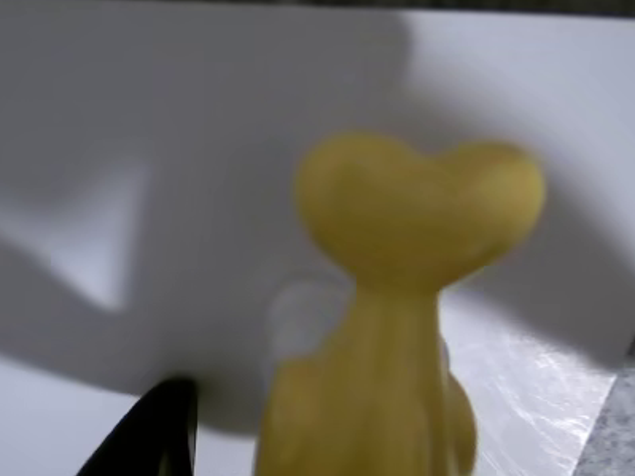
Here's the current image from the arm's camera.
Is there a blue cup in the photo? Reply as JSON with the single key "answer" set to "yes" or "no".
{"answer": "no"}

So how far away from us is the point at (67, 97) in this picture?
0.085 m.

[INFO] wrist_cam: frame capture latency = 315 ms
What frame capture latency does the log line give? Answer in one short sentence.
The frame capture latency is 315 ms.

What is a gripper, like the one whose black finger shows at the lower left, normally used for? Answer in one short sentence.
A gripper is normally used for grasping and holding objects.

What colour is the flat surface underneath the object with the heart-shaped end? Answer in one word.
White

Find the depth of the spot at (62, 115).
0.086 m.

